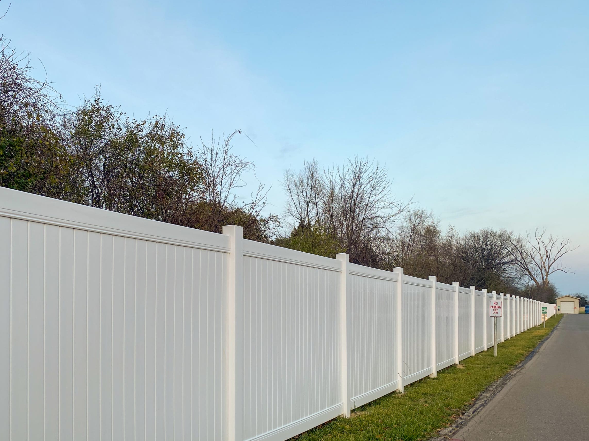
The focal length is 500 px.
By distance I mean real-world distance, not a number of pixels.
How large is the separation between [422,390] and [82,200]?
7995mm

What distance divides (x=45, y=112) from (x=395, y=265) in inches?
810

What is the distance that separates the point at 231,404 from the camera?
4.82m

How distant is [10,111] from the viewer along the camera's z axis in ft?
27.2

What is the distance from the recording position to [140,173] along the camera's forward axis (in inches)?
440

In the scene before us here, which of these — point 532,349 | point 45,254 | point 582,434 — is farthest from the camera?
point 532,349

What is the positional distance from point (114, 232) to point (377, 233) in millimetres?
20533

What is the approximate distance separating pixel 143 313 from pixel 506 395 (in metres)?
8.27

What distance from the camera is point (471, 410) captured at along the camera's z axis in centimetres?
812

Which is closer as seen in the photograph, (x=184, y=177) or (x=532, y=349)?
(x=184, y=177)

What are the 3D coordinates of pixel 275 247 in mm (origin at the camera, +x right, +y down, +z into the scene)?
(-220, 312, 5714)

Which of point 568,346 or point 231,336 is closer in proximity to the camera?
point 231,336

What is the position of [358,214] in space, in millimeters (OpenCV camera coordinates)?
(2915, -289, 22775)

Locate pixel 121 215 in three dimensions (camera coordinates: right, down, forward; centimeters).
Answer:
(-131, -4, 374)

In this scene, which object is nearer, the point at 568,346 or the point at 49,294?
the point at 49,294

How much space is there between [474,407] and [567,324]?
144 ft

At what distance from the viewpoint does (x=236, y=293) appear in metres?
4.93

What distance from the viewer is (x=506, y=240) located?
5635 cm

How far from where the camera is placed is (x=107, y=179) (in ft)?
35.9

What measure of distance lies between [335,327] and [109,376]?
13.0 ft

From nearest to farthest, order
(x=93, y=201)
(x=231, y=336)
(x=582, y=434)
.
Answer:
(x=231, y=336), (x=582, y=434), (x=93, y=201)

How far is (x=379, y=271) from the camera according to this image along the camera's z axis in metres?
8.69
